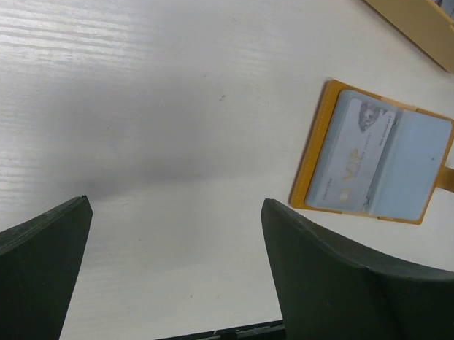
<question>distance left right from fingers to the white credit card at pixel (342, 183)?</question>
<answer>13.2 cm to the right</answer>
<question>Which way is the card holder at pixel (372, 171) from the fingertips, left or right, and how far?</question>
<answer>16.1 cm to the right</answer>
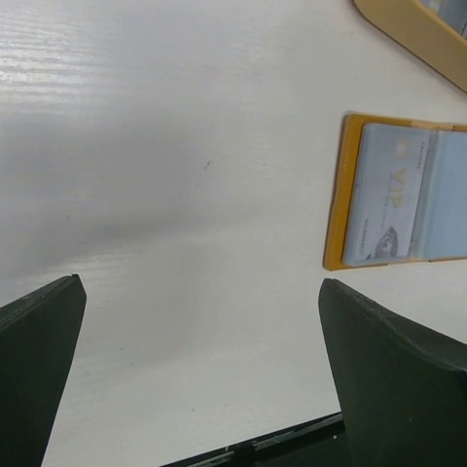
<question>distance left right from fingers to the card holder at pixel (417, 192)?</question>
<answer>14.5 cm to the right</answer>
